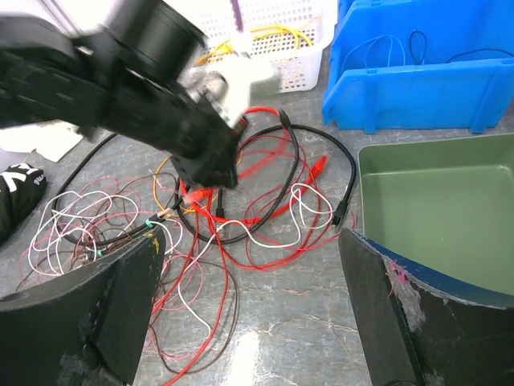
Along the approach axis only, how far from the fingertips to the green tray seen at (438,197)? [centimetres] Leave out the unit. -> 16.4
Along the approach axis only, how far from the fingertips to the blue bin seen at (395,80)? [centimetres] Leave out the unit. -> 26.6
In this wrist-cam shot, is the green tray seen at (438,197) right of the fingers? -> yes
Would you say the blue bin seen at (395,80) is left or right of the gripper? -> right
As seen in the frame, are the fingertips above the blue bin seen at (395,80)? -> no
